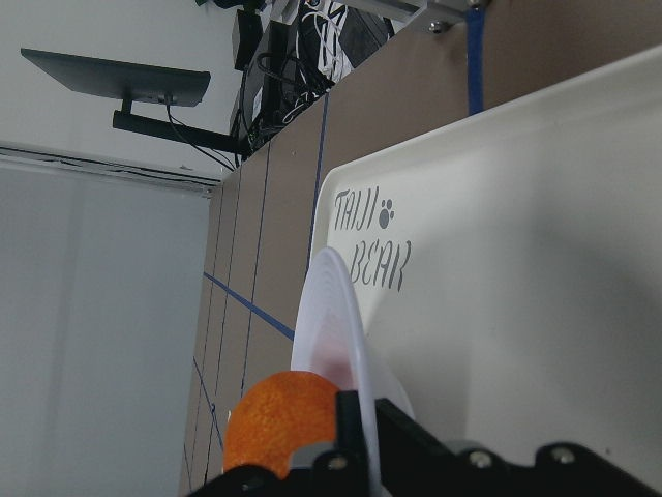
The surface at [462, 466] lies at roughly 10.9 centimeters from the camera.
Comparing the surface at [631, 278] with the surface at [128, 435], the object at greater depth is the surface at [128, 435].
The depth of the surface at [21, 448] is 203.7 centimeters.
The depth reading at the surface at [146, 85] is 101.1 centimeters.
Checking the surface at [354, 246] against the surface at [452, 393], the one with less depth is the surface at [452, 393].
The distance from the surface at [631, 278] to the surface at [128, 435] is 242.7 centimeters.
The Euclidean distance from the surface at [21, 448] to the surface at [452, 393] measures 241.5 centimeters.
